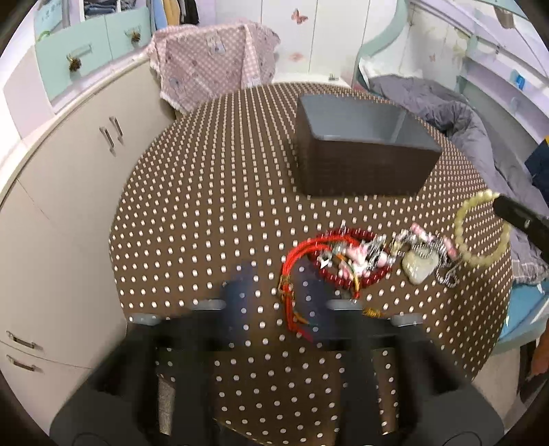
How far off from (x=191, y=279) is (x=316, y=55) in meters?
1.729

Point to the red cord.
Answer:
(287, 263)

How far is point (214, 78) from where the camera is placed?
2.655 feet

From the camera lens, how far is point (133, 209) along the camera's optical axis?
0.186m

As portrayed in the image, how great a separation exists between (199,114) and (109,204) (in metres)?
0.526

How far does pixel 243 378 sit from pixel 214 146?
0.244 m

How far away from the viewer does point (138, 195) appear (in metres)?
0.198

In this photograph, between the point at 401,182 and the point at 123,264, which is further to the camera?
the point at 401,182

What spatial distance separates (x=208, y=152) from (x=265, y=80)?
3.830 feet

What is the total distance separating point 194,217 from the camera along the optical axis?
0.598 feet

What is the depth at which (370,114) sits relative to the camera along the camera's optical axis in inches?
8.56

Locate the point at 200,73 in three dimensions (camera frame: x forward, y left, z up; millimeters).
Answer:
(788, 347, 646)

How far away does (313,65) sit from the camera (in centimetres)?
134.6

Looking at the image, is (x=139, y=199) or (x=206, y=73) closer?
(x=139, y=199)

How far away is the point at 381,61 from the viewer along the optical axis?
4.018 feet

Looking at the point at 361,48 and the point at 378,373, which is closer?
the point at 378,373

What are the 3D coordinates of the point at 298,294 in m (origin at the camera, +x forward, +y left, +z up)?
(0.145, -0.017, -0.059)

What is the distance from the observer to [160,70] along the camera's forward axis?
70.3 cm
